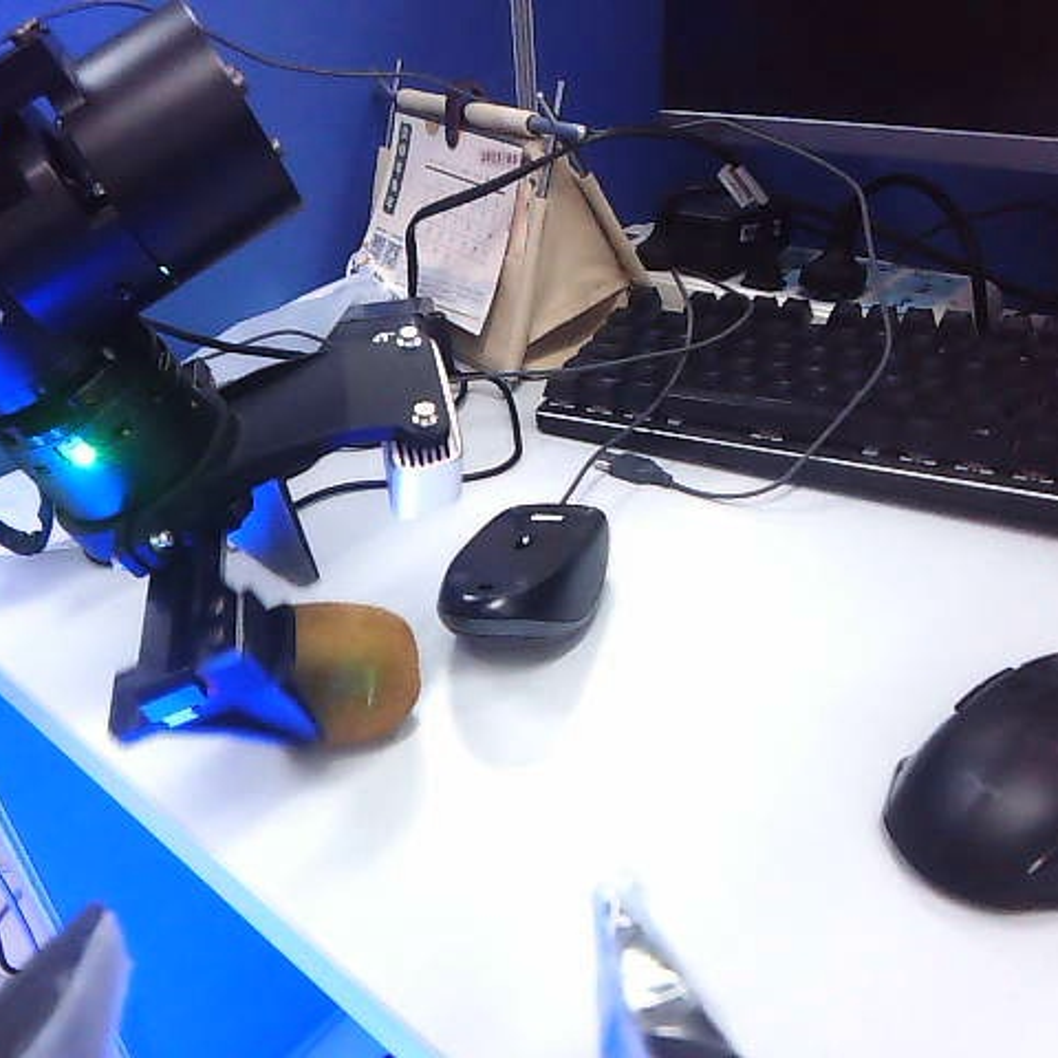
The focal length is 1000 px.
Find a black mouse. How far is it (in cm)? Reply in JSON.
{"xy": [1015, 810], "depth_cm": 29.9}
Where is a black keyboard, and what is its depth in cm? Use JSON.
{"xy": [1015, 424], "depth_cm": 45.4}
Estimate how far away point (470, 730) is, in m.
0.386
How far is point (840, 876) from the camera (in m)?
0.318
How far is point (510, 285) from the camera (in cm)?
60.2
